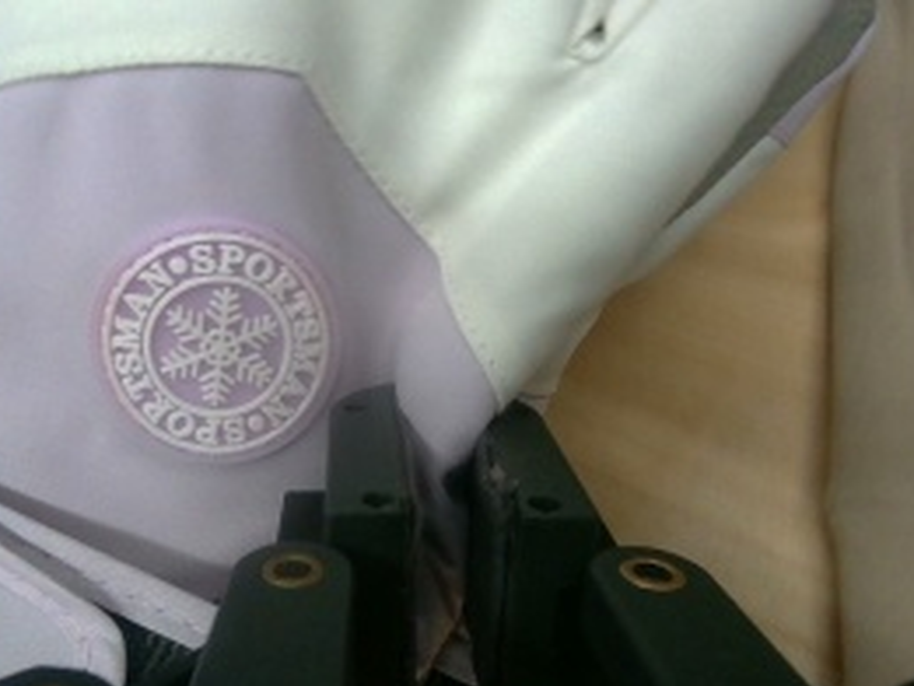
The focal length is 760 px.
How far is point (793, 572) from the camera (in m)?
0.138
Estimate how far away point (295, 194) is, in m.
0.089
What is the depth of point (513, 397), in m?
0.101
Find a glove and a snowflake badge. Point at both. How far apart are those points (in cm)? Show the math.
Glove: at (257, 204), depth ≈ 8.8 cm
Snowflake badge: at (215, 337), depth ≈ 9.0 cm
Difference in the image plane ≈ 1.6 cm
Depth difference = 9.0 - 8.8 = 0.2 cm
Straight-line distance = √(difference in the image plane² + depth difference²) = √(1.6² + 0.2²) = 1.6 cm
